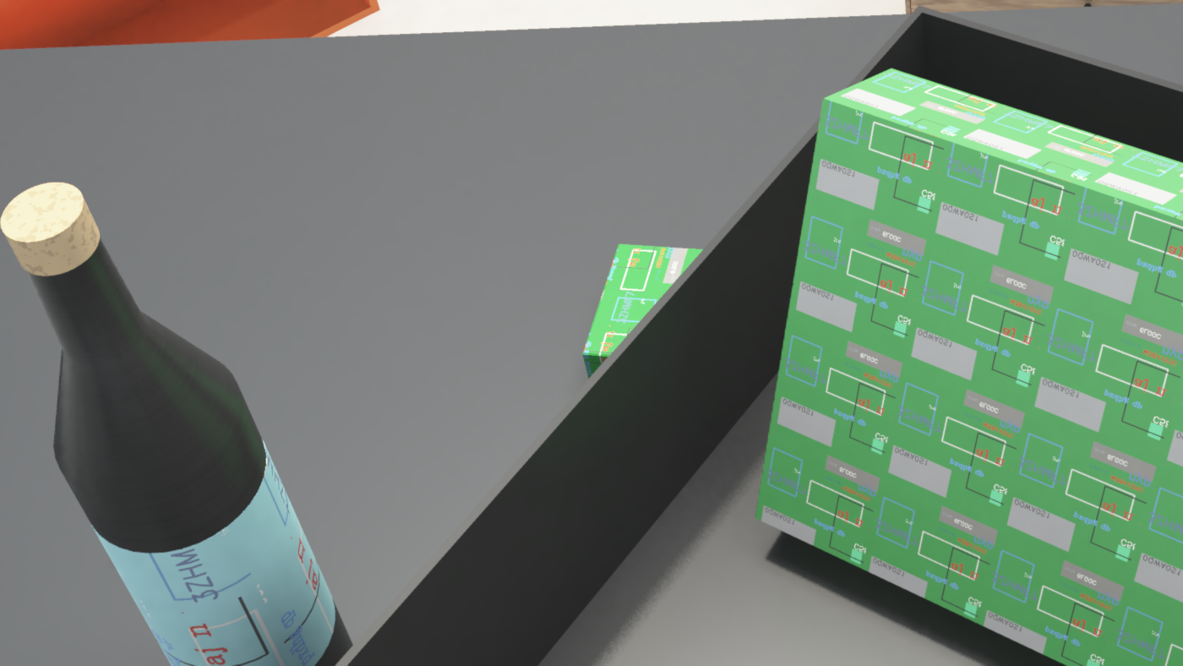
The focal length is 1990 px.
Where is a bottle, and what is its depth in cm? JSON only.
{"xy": [169, 462], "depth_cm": 75.5}
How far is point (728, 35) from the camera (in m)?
1.180
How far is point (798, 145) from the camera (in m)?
0.926
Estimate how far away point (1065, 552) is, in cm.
80.7
